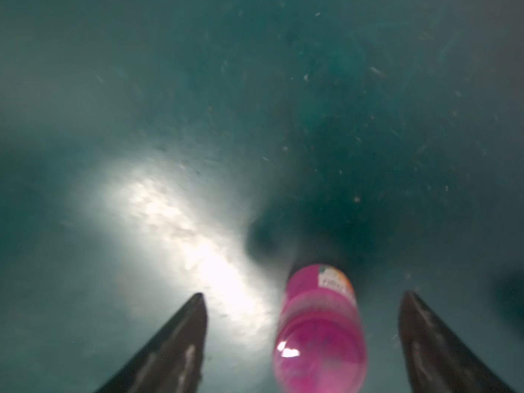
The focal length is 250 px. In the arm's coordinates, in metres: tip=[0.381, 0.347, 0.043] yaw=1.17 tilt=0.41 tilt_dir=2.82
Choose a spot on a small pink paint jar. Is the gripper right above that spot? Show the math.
Small pink paint jar: at (320, 332)
Going straight down, the gripper lands at: (300, 307)
Gap right in the picture ≈ 0.007 m
Gap up in the picture ≈ 0.000 m
Picture right, in the arm's axes = (cos(yaw), sin(yaw)) = (cos(1.17), sin(1.17)) = (0.390, 0.921)
Picture up, in the arm's axes = (-sin(yaw), cos(yaw)) = (-0.921, 0.390)
Move = gap right × picture right + gap up × picture up = 0.007 × (0.390, 0.921) + 0.000 × (-0.921, 0.390) = (0.003, 0.006) m
New position = tip + move = (0.381, 0.347) + (0.003, 0.006) = (0.384, 0.353) m
Distance to move = √(0.003² + 0.006²) = 0.007 m
Lined up (within 0.02 m)? 0.007 < 0.02, so yes
